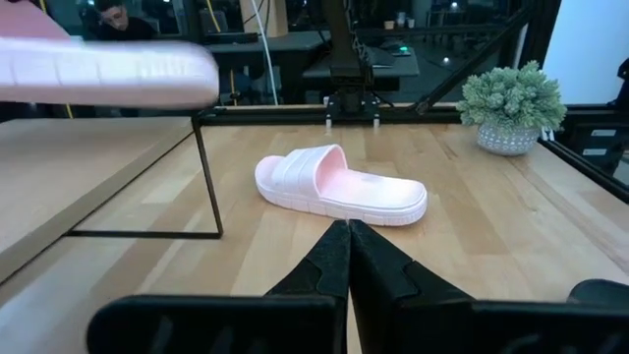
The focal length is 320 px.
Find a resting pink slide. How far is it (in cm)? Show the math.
Location: (339, 187)
Edges: (256, 165), (427, 199)
Size in pixels = √((427 - 256)² + (199 - 165)²) = 174 px
Actual size ≈ 24.1 cm
Depth = focal length · actual size / size in pixels = 320 · 24.1 / 174 = 44.3 cm
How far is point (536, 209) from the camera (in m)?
0.40
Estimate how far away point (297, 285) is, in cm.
6.2
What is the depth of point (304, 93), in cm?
103.6
